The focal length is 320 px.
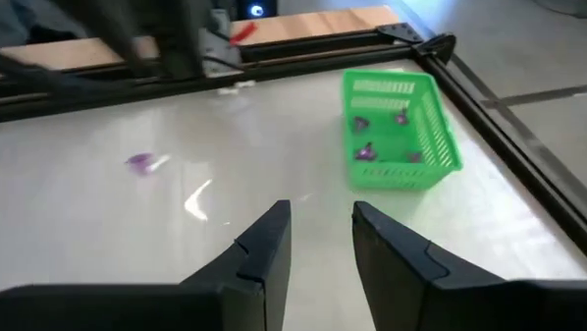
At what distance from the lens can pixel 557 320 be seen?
0.118ft

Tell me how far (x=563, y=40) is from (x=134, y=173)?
2840 mm

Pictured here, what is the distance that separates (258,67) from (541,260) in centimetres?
40.7

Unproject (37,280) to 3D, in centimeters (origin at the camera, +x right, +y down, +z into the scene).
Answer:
(-22.7, 10.2, 28.5)

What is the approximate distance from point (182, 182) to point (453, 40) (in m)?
0.457

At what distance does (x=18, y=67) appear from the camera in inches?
14.68

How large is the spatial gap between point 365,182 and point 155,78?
1.042 feet

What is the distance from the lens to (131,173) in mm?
362

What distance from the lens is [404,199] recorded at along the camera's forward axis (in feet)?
1.130

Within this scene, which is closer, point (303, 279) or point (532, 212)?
point (303, 279)

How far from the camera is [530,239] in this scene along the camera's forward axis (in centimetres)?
31.7

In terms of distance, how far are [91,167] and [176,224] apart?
0.437ft

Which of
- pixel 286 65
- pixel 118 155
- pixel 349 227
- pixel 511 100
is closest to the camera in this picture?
pixel 349 227

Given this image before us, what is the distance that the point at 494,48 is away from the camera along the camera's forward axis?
6.770 ft

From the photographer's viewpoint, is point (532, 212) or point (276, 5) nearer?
point (532, 212)

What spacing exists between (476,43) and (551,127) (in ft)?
2.616

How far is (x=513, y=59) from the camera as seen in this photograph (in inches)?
78.46

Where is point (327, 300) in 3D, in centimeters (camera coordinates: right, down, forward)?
(3.0, 11.8, 27.9)

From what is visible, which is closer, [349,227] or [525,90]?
[349,227]

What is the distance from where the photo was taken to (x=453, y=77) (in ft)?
1.503

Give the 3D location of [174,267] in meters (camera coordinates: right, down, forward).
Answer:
(-0.109, 0.094, 0.294)

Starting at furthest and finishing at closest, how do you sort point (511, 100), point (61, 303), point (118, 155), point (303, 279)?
1. point (511, 100)
2. point (118, 155)
3. point (303, 279)
4. point (61, 303)

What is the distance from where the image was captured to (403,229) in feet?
0.271
